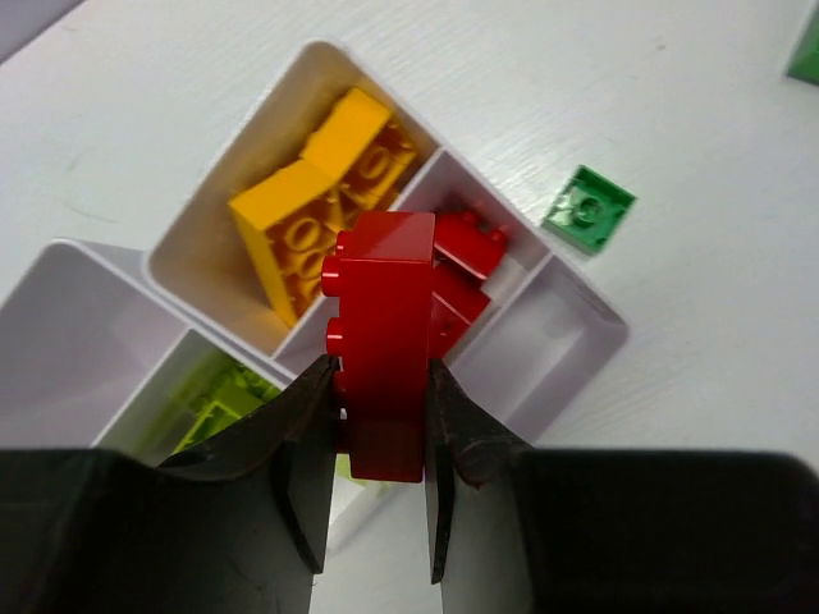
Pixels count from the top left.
Operator: Is the width of the red lego at (x=379, y=269) shorter than 35 millimeters?
Robot: Yes
Operator: Quick one: the small green brick at (x=590, y=207) narrower than 10 millimeters?
Robot: No
Operator: how far and which way, in camera directions (left/right, up/down, forward/back), is the red lego at (x=379, y=269) from the small green brick at (x=590, y=207)? A rough figure will do.
Robot: Left by 101 millimeters, down by 44 millimeters and back by 151 millimeters
